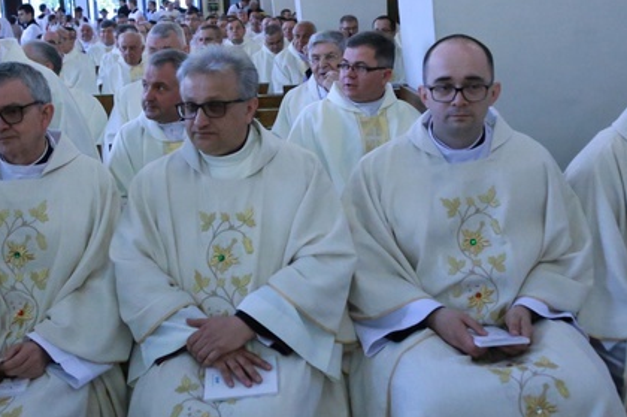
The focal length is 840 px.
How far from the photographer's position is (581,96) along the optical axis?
15.1ft

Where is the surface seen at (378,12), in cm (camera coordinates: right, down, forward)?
(88, -265, 1133)

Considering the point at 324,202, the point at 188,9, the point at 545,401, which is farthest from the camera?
the point at 188,9

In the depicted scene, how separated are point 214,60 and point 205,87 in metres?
0.13

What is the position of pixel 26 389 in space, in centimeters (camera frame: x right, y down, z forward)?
(-95, 60, 280)

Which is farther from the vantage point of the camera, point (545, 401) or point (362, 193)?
point (362, 193)

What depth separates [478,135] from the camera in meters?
3.28

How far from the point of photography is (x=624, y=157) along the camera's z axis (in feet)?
10.8

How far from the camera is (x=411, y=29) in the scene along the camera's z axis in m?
5.12

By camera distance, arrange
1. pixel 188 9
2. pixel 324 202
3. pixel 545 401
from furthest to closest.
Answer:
1. pixel 188 9
2. pixel 324 202
3. pixel 545 401

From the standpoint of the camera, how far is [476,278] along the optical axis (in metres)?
3.18

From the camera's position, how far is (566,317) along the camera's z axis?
3.05m

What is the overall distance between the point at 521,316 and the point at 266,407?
95cm

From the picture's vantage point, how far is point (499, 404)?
2.70m

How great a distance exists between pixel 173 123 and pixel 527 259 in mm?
2079

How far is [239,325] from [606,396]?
1.20 m

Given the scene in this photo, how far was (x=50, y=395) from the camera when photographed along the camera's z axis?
2791 mm

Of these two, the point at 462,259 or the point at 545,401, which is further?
the point at 462,259

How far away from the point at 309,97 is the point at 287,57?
4.21 m

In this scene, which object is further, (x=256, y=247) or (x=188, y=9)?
(x=188, y=9)

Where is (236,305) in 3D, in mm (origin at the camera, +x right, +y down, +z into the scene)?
(-280, 352, 3073)

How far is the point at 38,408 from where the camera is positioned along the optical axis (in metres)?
2.74

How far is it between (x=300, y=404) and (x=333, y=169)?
2.28 meters
